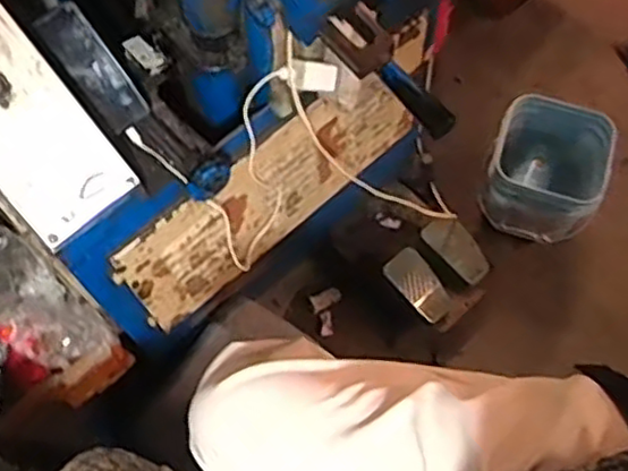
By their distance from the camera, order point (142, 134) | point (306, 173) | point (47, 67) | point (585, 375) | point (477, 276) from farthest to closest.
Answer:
point (477, 276), point (306, 173), point (142, 134), point (47, 67), point (585, 375)

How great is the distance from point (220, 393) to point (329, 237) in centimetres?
85.3

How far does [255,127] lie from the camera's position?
94.4cm

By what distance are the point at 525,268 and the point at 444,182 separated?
0.242 meters

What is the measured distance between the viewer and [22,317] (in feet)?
3.230

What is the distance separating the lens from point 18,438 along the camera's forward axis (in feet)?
3.143

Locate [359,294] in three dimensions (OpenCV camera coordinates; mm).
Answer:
(92, 119, 1483)

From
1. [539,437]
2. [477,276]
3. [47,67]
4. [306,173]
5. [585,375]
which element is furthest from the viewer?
[477,276]

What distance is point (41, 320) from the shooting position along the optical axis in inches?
40.25

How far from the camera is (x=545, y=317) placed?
1462mm

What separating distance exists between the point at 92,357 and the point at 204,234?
0.243 m

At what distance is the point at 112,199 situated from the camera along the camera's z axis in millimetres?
846

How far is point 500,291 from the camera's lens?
143.9 centimetres

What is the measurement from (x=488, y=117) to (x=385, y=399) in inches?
49.45

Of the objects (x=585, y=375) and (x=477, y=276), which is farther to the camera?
(x=477, y=276)

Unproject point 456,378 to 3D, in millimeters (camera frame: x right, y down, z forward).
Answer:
(132, 133, 686)

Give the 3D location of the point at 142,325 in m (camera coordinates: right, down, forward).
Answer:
(-0.255, 0.134, 1.101)

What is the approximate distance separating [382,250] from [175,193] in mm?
657

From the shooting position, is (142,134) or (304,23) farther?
(142,134)

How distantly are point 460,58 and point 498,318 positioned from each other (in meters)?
0.612

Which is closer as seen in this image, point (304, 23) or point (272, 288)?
point (304, 23)

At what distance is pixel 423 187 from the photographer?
1517 mm

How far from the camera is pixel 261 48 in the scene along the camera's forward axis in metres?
0.879
